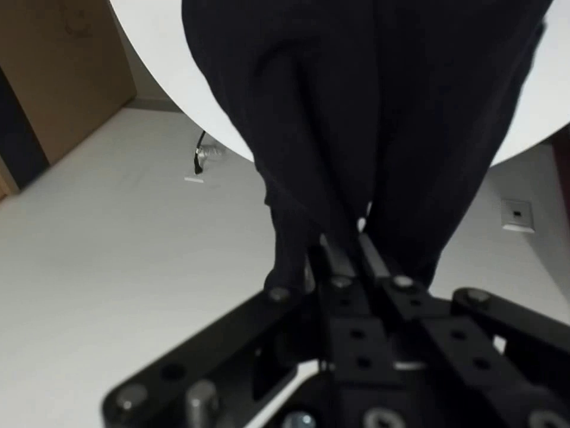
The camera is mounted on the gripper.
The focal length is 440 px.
How far does the spot at 54,283 lie from the point of view of this shot? In feet, please.
about 3.7 ft
Work out how far the spot at 114,204 is from the camera's viewpoint. In feet, please.
about 4.4 ft
i need the depth for the spot at 557,161
In feet, please.
about 4.5 ft
closest to cam between the spot at 67,276 and the spot at 54,110?
the spot at 67,276
